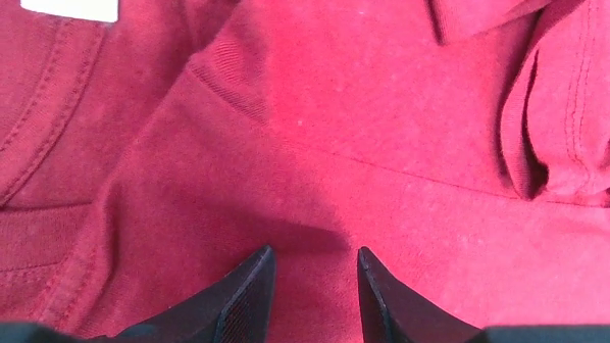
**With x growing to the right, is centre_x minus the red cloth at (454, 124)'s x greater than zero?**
No.

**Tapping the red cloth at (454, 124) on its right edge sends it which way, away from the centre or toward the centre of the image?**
Toward the centre.

